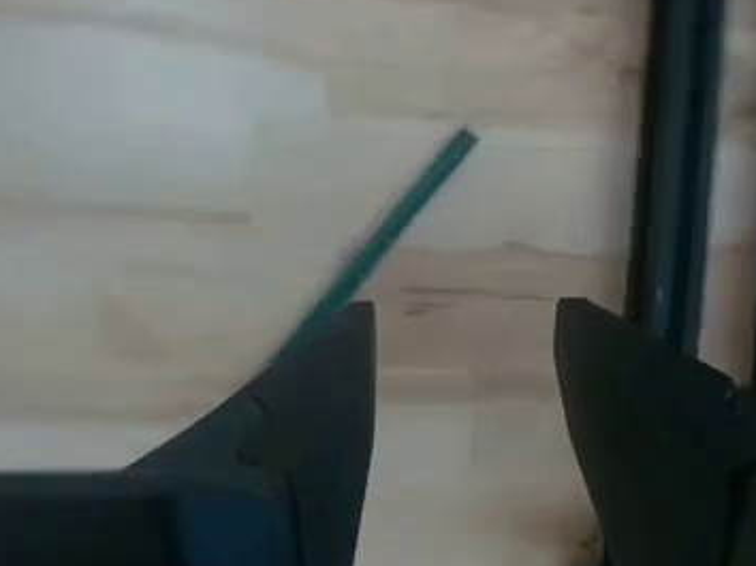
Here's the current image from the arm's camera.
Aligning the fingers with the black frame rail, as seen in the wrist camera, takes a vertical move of 0.005 m up.
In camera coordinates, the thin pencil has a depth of 0.249 m.
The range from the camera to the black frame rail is 0.248 m.
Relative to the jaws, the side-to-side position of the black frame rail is 0.092 m to the right.
